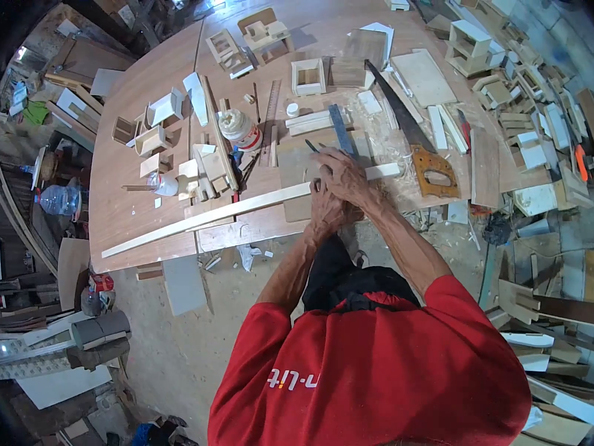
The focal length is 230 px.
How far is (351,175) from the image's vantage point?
1.418ft

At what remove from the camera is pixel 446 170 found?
0.48 metres

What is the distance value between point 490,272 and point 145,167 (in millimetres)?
1942

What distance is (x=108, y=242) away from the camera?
809 millimetres

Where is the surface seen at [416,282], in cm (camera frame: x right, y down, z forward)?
(20.1, 10.0, 33.9)

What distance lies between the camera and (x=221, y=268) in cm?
146.3

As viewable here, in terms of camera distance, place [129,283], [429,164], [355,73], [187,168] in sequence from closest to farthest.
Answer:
[429,164] → [355,73] → [187,168] → [129,283]

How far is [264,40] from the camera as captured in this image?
547mm

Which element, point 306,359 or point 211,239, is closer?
point 306,359

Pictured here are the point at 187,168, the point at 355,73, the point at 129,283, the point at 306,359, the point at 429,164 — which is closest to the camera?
the point at 306,359

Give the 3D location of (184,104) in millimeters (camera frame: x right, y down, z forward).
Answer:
(-430, -451, 709)

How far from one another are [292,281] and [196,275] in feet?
4.05

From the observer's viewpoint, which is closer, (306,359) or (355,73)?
(306,359)

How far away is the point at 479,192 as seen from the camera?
1.539ft

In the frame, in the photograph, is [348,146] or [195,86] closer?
[348,146]

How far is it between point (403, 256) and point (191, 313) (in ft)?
5.38

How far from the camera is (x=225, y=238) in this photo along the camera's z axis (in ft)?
2.03

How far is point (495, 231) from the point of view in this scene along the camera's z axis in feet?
3.52

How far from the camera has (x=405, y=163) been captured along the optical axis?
52.7 cm

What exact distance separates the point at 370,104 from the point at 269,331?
60.5 centimetres

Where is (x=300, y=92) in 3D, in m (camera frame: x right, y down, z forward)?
(0.005, -0.381, 0.589)

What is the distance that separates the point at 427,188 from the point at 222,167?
55.3cm

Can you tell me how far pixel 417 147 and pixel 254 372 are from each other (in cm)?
58.4
